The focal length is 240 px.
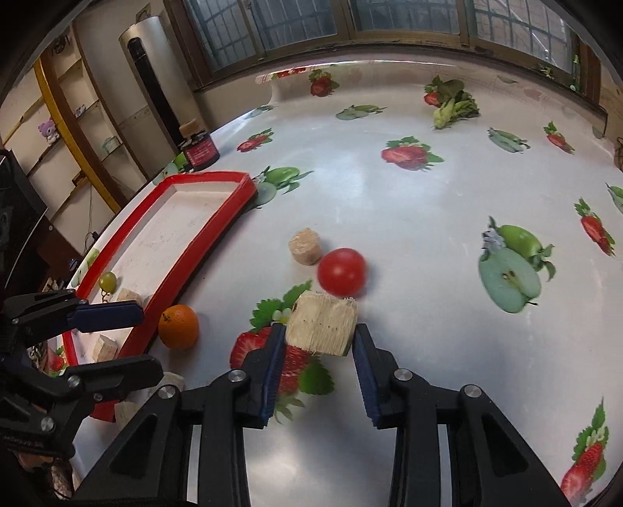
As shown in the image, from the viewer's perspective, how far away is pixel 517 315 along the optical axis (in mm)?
121

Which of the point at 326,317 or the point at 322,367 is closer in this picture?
the point at 326,317

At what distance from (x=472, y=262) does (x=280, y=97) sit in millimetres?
598

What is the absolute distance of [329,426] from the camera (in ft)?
0.378

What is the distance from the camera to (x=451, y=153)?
0.778 feet

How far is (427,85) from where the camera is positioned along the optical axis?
1.136 feet

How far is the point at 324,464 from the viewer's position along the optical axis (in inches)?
4.00

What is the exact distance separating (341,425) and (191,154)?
429mm

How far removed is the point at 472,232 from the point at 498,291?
5.6cm

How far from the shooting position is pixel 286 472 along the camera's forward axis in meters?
0.101

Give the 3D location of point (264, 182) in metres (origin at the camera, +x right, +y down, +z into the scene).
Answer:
(-0.066, -0.105, 0.275)

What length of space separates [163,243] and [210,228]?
104 mm

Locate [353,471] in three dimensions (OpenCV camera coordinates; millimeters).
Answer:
(20, 112, 96)

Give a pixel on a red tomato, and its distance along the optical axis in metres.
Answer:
(342, 272), 0.145 metres

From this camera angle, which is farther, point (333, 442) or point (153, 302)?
point (153, 302)

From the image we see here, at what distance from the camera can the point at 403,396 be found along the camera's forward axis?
0.220ft

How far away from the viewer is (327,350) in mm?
97
